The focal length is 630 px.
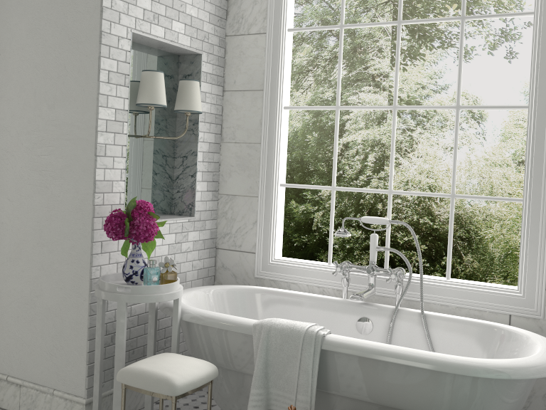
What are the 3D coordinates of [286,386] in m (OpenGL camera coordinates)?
(0.06, -0.84, -2.95)

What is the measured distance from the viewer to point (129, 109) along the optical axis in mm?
3865

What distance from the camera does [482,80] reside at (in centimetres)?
847

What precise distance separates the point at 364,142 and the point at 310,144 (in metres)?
0.88

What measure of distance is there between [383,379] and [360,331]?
2.70 feet

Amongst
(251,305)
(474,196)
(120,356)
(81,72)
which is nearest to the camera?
(120,356)

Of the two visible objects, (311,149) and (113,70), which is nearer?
(113,70)

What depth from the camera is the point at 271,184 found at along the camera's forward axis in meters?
4.26

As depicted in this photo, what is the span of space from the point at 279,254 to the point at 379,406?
1598 millimetres

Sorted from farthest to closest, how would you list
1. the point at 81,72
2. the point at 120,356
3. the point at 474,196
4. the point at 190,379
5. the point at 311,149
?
the point at 311,149 → the point at 474,196 → the point at 81,72 → the point at 120,356 → the point at 190,379

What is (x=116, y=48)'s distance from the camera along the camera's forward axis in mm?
3460

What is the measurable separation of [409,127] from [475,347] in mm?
5994

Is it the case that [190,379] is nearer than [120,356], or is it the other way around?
[190,379]

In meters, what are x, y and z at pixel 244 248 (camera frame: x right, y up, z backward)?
(-0.19, -0.30, -4.38)

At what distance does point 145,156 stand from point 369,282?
1.61m

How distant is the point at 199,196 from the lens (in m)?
4.26

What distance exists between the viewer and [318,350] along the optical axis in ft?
9.47

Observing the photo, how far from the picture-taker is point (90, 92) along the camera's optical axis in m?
3.40

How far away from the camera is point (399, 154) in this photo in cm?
905

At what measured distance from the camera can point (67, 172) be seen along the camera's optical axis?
11.5 ft

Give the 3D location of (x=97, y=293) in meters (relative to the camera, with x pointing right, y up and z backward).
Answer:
(-0.88, -0.44, -3.17)

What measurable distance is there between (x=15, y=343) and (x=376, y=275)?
217 cm

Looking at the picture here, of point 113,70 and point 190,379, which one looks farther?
point 113,70
